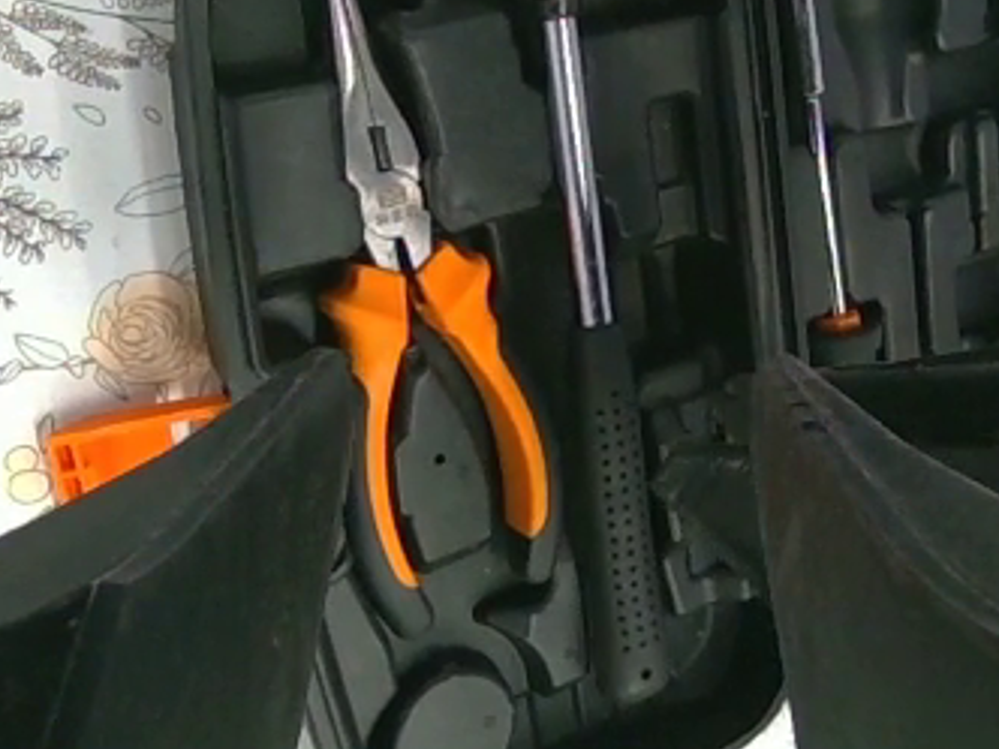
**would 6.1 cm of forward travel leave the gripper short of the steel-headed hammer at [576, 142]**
yep

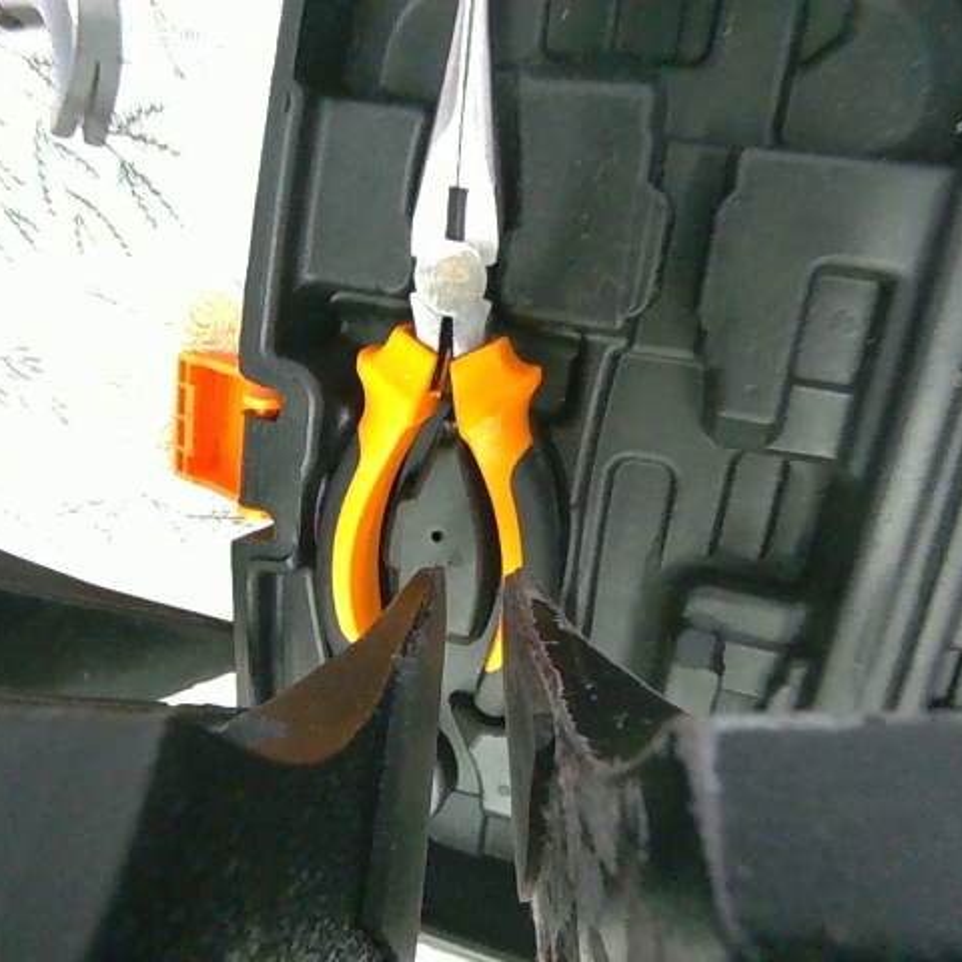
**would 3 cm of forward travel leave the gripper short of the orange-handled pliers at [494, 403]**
yep

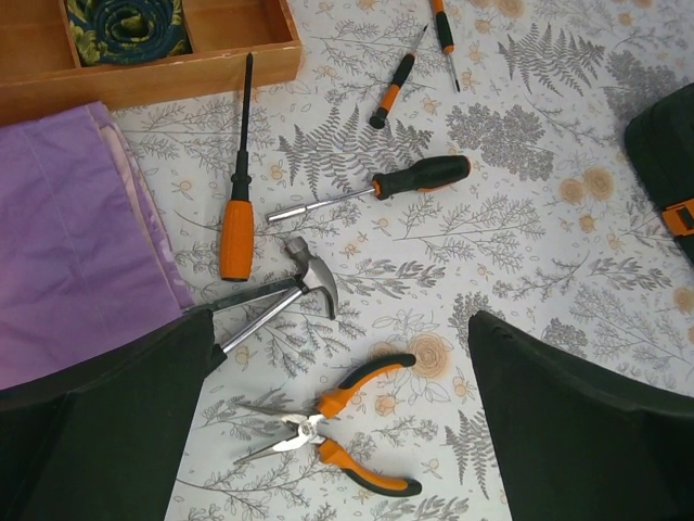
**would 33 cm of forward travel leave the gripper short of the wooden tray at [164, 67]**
nope

